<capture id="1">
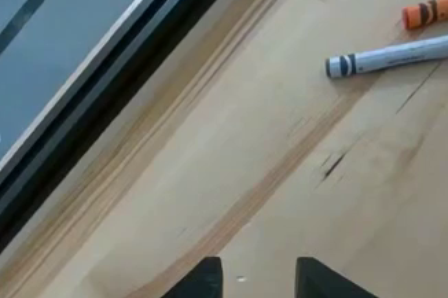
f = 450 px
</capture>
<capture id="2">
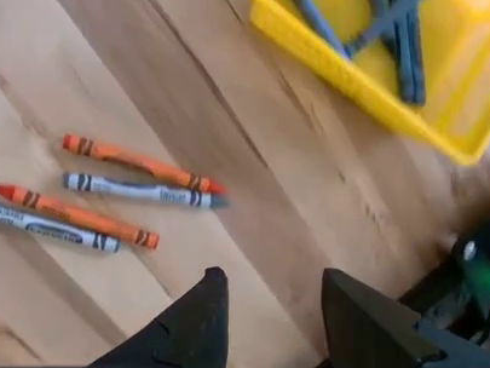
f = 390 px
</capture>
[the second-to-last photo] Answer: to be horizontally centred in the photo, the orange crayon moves left.
